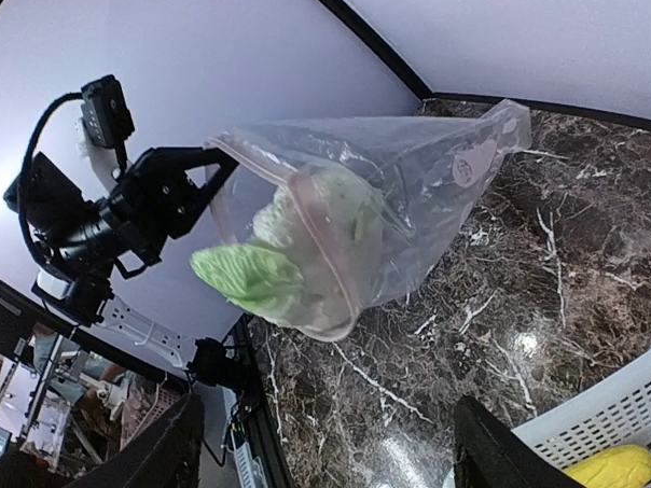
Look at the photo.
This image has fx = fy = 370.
Q1. In the picture from the camera on the wrist, what's the up/down difference between the basket at (578, 436) and the gripper's direction line?
A1. 5.5 inches down

Q2. Could you tell me how far to the left or right the basket at (578, 436) is from the fingers?
A2. 7.4 inches to the right

Q3. what's the forward distance to the basket at (578, 436) from the fingertips along the gripper's pointing direction
A3. roughly 2.1 inches

